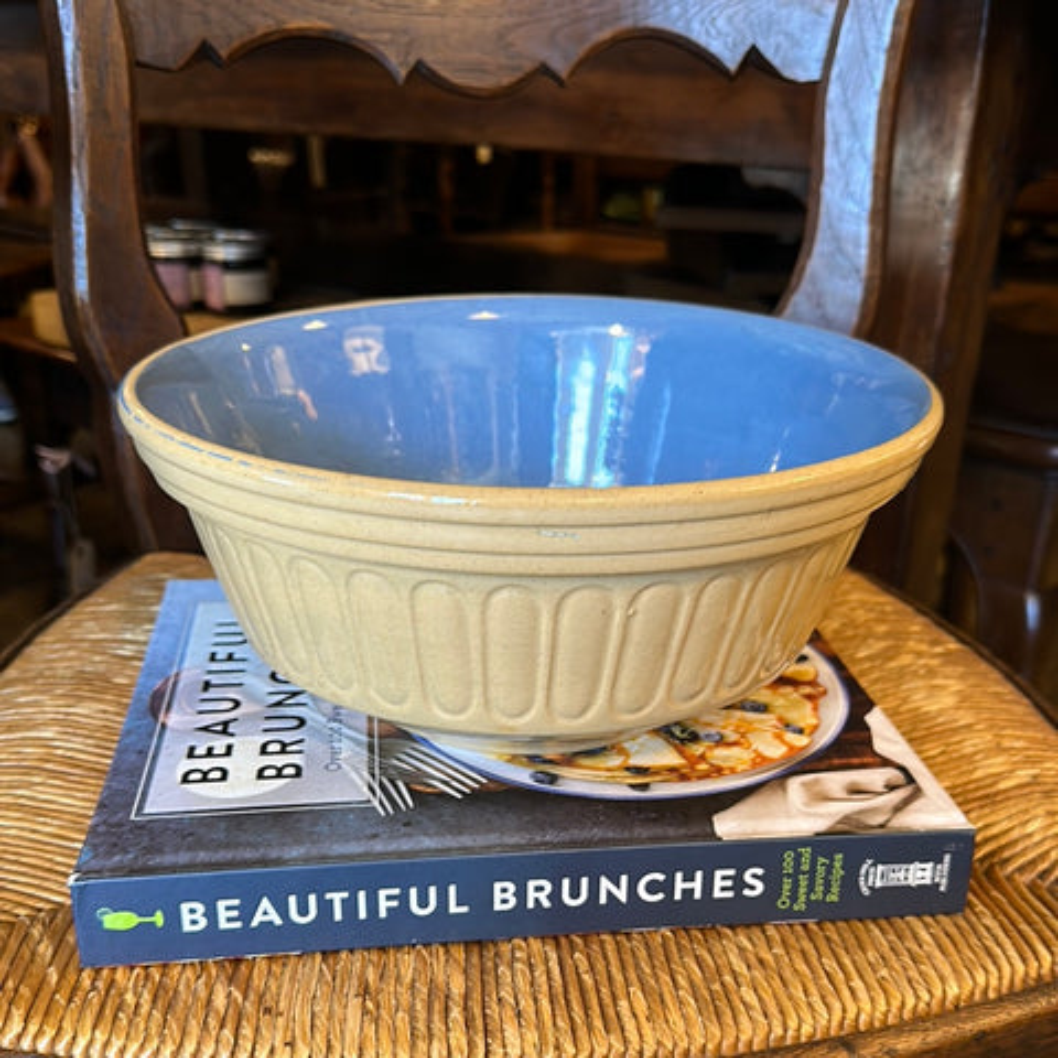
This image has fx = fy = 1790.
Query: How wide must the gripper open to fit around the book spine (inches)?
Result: The book spine: about 0.8 inches.
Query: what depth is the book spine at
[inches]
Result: 19.7 inches or so.
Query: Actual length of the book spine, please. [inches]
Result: It's about 9.7 inches long.
